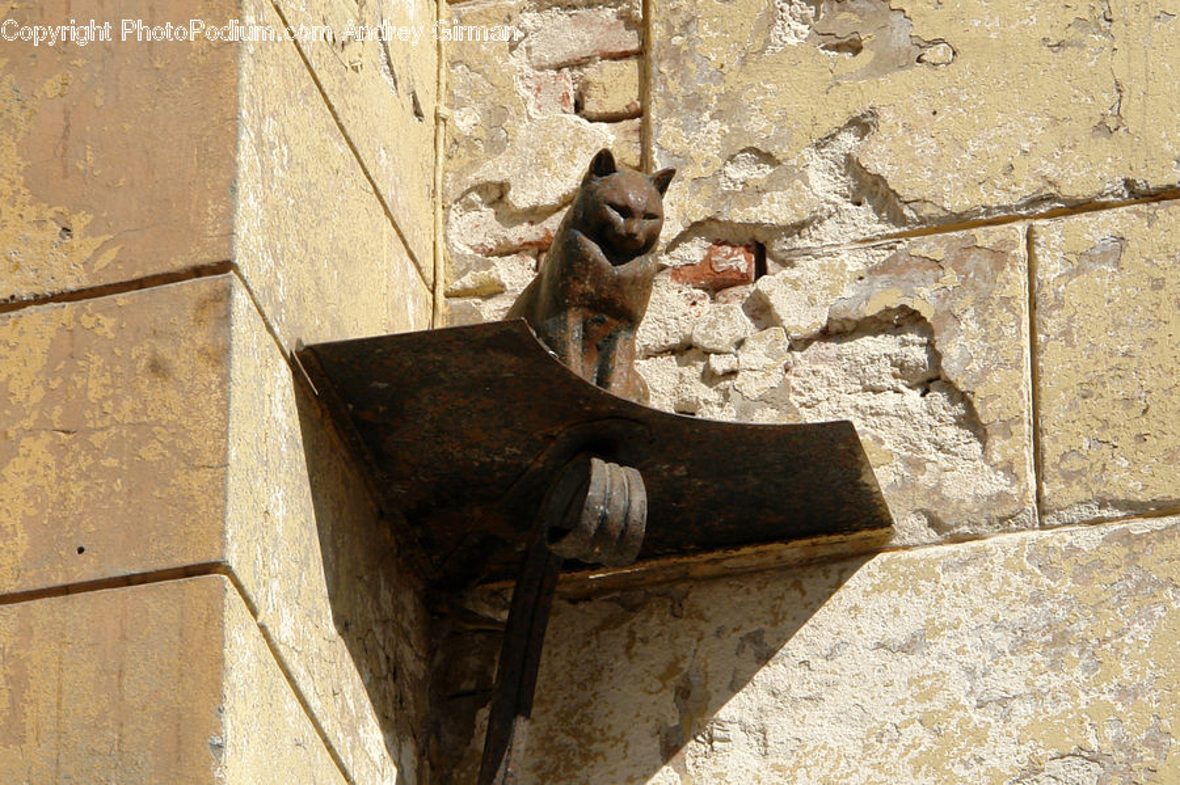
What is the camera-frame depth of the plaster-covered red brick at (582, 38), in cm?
788.7
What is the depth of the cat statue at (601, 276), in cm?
632.8
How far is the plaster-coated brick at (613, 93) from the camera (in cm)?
775.4
